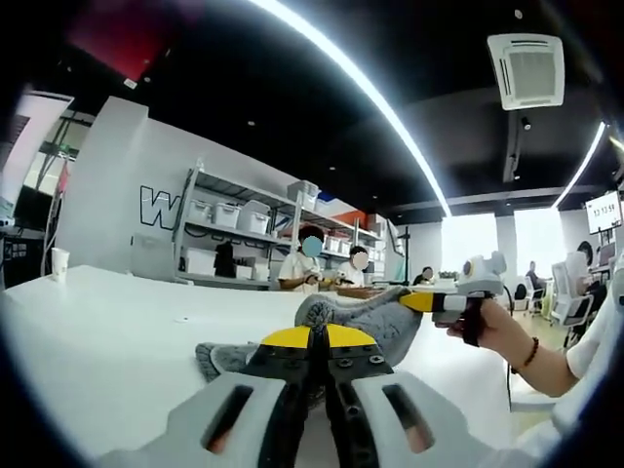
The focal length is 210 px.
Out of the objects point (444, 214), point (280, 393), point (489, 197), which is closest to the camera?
point (280, 393)

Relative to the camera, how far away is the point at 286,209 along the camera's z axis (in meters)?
3.13

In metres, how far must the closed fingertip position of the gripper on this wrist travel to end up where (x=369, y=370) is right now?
0.07

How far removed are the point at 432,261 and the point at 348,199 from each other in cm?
307.1

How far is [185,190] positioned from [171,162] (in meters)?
0.47

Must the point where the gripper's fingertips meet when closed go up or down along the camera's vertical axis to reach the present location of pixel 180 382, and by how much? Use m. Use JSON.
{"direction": "down", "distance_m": 0.125}

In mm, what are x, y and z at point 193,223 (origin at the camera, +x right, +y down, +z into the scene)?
(-1261, -92, 1873)

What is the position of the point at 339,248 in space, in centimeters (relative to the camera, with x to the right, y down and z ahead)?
(42.8, 27.1, 359.8)

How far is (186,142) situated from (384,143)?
2.88 meters

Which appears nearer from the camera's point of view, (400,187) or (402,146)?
(402,146)

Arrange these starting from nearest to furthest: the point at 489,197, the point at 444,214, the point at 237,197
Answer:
1. the point at 237,197
2. the point at 489,197
3. the point at 444,214

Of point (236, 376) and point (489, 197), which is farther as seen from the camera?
point (489, 197)

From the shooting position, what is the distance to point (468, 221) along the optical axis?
4.71 m

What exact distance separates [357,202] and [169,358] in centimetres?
486.9

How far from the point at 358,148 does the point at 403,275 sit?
78.02 inches

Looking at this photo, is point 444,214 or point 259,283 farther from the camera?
point 444,214

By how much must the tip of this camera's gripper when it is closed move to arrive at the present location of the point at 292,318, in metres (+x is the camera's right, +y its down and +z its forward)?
(-0.067, 0.216, 0.477)

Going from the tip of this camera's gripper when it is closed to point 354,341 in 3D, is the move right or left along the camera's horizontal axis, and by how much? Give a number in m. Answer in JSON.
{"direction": "right", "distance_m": 0.020}

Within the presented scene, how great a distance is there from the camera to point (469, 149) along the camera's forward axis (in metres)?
2.50

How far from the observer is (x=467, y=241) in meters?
4.61

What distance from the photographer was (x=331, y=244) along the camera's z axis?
11.366 feet

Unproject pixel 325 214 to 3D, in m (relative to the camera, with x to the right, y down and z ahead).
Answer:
(0.167, -0.317, 3.497)

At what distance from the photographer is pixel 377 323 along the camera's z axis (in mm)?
195

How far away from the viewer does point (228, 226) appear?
6.989 ft

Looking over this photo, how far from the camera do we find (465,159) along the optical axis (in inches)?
109.55

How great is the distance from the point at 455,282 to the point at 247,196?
3.62 m

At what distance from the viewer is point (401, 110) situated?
2138mm
